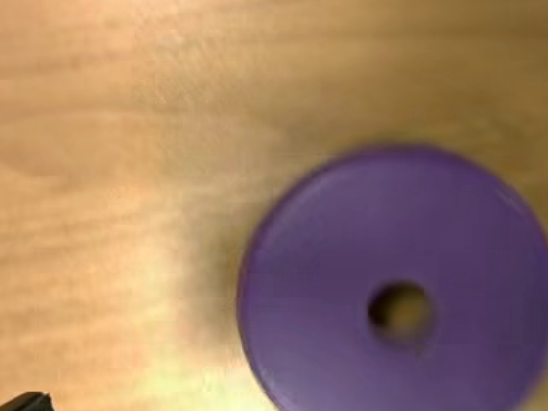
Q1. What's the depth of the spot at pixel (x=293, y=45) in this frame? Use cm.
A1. The depth is 14.6 cm.

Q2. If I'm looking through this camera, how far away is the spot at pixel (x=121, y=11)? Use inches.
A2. 5.9 in, roughly.

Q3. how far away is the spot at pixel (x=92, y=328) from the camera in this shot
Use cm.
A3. It's about 16.0 cm away.

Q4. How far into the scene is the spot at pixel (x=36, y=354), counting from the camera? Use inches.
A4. It's about 6.4 in away.

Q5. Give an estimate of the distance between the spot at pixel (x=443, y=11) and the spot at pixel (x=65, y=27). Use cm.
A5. It comes to 9.5 cm.

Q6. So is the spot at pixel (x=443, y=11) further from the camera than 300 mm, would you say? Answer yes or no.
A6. No

